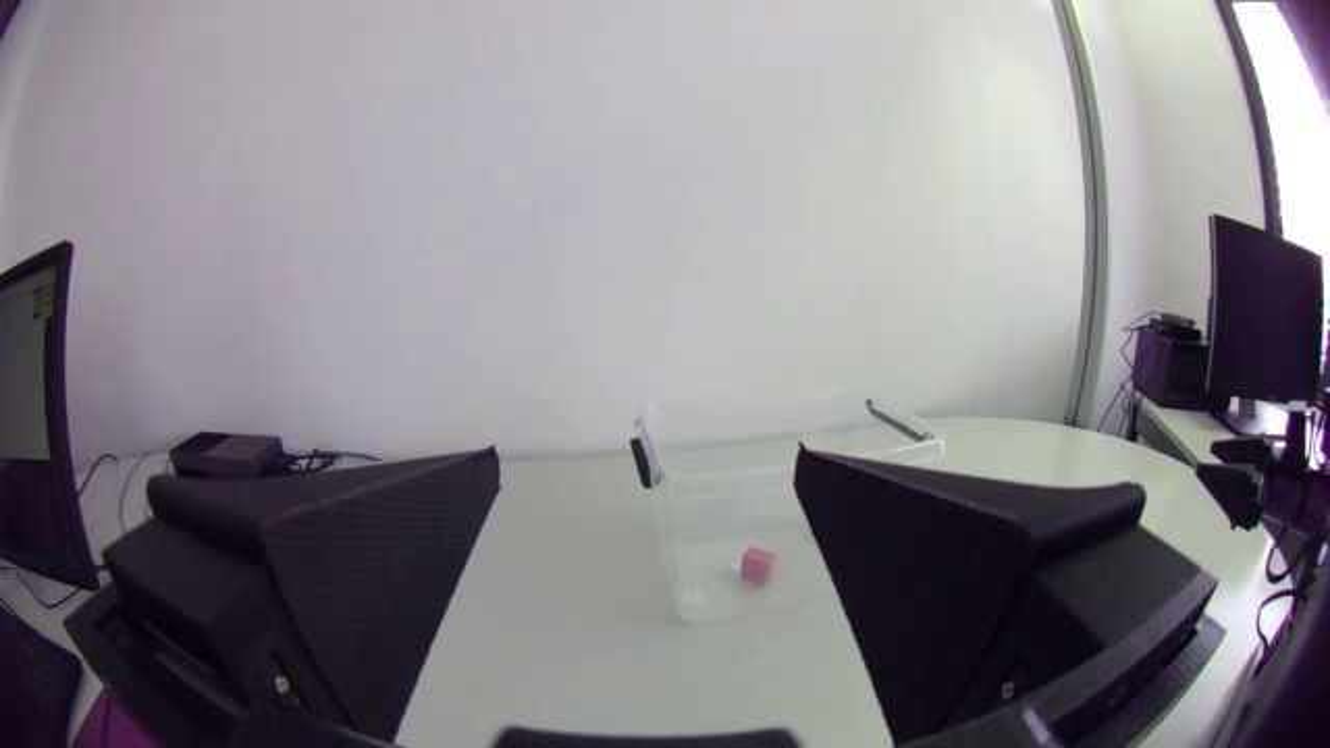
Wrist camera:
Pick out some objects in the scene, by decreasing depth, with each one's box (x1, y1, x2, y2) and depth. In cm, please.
pink cube: [740, 546, 775, 586]; 44.4 cm
clear plastic container: [636, 389, 946, 623]; 33.7 cm

